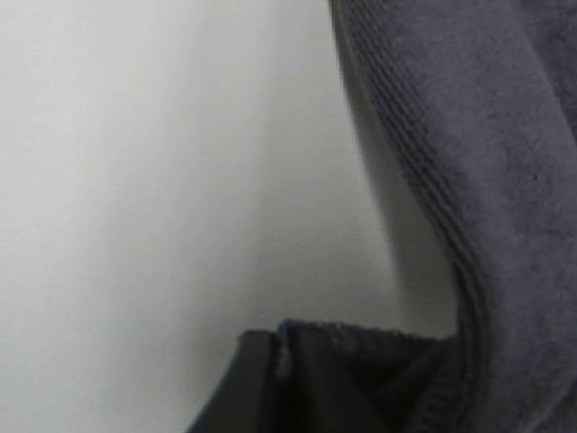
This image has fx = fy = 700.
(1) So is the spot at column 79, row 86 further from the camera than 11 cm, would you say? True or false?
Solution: true
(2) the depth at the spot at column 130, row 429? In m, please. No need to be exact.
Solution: 0.17 m
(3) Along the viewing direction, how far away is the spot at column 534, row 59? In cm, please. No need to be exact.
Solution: 20 cm
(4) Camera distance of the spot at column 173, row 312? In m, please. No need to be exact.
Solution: 0.18 m
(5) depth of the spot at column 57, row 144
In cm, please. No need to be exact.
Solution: 19 cm
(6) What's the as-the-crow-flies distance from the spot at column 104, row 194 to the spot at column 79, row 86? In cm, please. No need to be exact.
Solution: 3 cm
